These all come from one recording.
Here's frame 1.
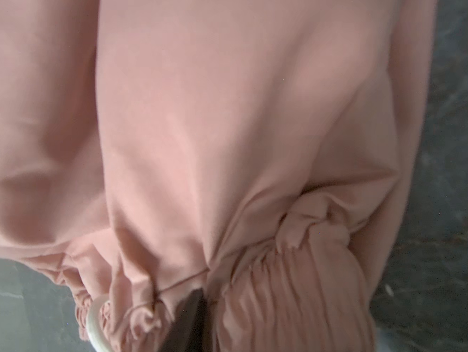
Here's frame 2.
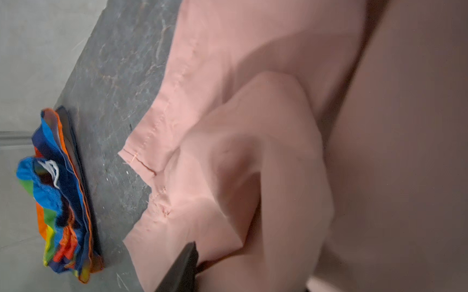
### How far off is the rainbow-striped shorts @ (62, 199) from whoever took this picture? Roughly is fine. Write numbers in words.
three hundred sixty-eight millimetres

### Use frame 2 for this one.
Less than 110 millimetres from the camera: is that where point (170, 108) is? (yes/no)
no

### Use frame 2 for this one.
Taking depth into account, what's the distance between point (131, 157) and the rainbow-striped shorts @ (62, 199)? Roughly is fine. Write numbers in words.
two hundred fifty-nine millimetres

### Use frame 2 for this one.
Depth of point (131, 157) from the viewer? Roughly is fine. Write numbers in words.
two hundred forty-five millimetres

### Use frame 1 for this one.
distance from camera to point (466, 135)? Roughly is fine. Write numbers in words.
sixty-seven millimetres

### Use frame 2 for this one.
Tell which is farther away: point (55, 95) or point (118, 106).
point (55, 95)

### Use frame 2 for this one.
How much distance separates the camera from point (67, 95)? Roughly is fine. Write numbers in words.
three hundred eighty-four millimetres

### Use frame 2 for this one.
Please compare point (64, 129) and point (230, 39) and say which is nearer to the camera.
point (230, 39)

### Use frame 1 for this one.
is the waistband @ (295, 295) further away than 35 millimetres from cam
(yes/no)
yes

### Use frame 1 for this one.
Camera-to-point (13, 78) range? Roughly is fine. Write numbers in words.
seventy-eight millimetres

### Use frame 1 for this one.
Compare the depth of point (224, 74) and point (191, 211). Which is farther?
point (191, 211)

